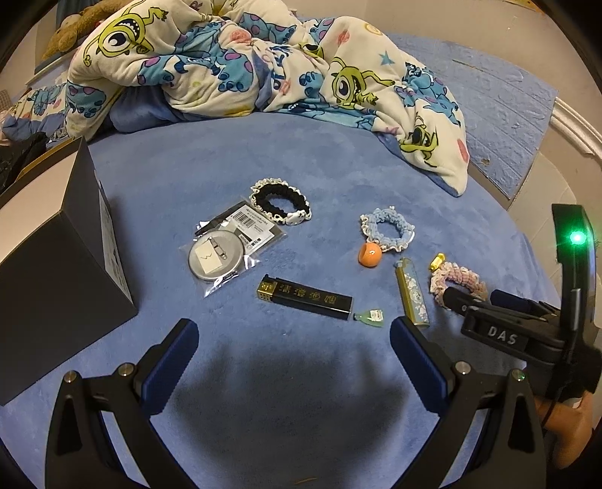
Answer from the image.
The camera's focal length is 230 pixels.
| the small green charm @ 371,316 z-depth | 7 inches |
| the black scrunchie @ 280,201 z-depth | 11 inches |
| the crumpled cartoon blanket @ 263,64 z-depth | 18 inches |
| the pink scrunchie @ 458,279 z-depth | 8 inches |
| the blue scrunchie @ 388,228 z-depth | 10 inches |
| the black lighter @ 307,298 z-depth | 7 inches |
